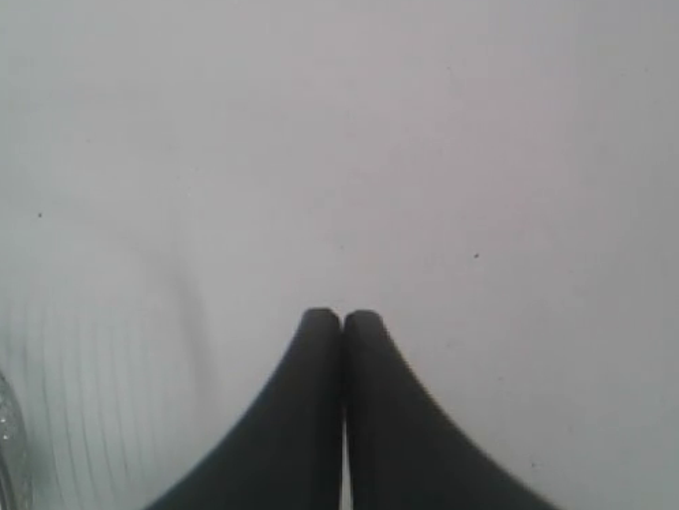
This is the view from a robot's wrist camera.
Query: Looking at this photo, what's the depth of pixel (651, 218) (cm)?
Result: The depth is 22.0 centimetres.
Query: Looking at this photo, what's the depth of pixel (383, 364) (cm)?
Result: The depth is 9.7 centimetres.
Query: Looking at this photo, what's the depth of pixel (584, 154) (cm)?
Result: The depth is 22.0 centimetres.
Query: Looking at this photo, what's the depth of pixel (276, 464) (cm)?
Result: The depth is 7.5 centimetres.
